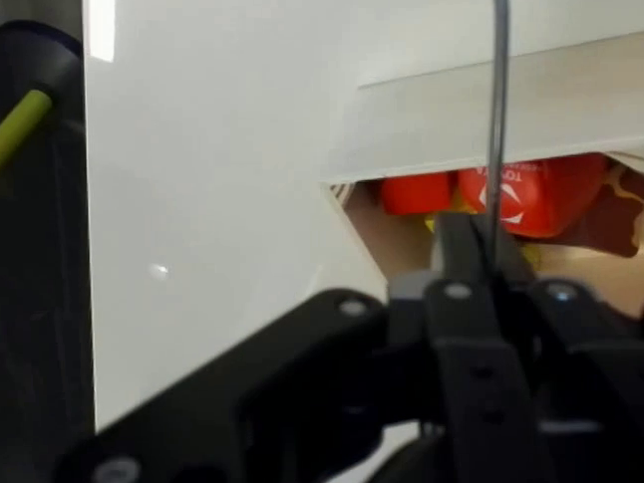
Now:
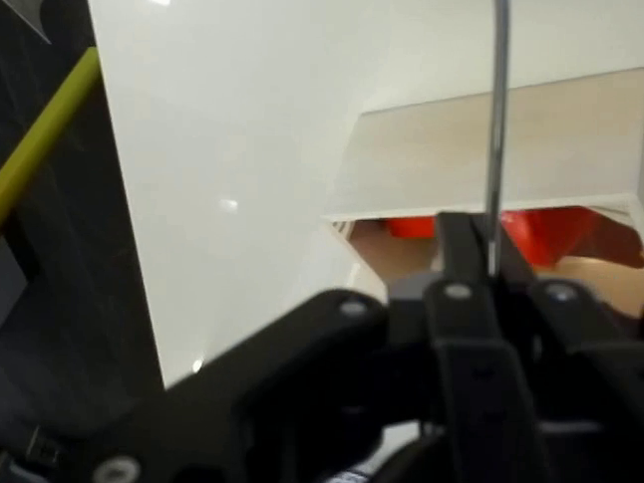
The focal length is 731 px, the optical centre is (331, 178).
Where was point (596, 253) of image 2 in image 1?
[590, 243]
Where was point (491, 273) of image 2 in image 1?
on the gripper
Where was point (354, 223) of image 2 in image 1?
[353, 187]
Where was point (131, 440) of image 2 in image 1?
on the gripper
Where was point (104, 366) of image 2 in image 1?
[11, 441]
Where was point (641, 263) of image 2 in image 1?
[630, 253]
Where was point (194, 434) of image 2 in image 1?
on the gripper
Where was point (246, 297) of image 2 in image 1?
[204, 314]
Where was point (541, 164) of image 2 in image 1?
[555, 116]
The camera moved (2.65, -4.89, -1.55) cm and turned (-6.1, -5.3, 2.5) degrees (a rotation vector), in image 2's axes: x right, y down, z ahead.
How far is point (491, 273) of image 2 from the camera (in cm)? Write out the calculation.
In image 1: it moves with the camera, so can't triangulate
Estimated depth ~ 13.9 cm
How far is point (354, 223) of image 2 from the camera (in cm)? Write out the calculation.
In image 1: (353, 187)
Lens distortion: small
Without the rotation = (353, 187) rotated by (6.1, 5.3, -2.5) degrees = (420, 106)
Parallax in y = 106 - 223 = -117 px
Pixels from centre = 106 - 178 = -72 px
Depth = (focal length * move down - pixels from centre * move ahead) / parallax = (731 * (-4.89) - (-72) * (-1.55)) / (-117) = (-3574.59 - 111.6) / (-117) = -3686.19 / (-117) = 31.5 cm
